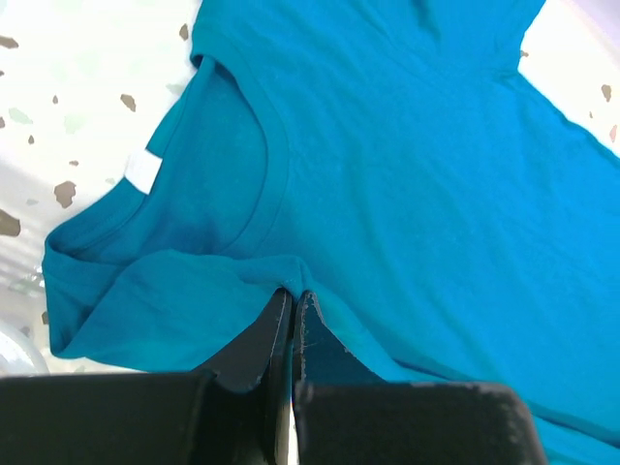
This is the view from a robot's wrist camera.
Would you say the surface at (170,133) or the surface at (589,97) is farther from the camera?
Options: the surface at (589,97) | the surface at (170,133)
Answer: the surface at (589,97)
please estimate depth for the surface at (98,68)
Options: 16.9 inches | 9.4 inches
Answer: 9.4 inches
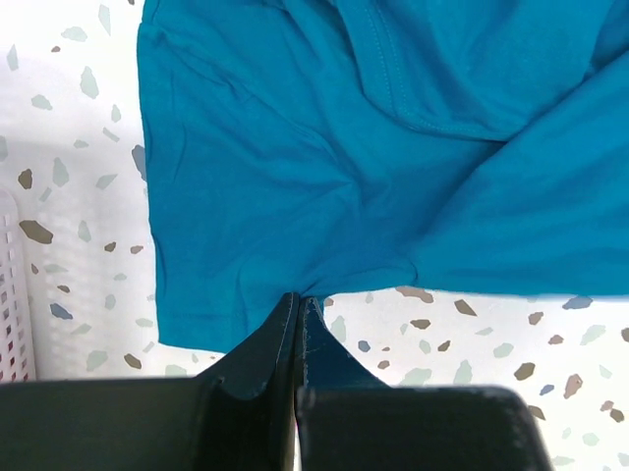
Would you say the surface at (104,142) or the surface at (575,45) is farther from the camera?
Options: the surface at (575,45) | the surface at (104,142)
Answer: the surface at (104,142)
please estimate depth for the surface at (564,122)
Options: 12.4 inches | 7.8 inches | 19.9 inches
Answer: 7.8 inches
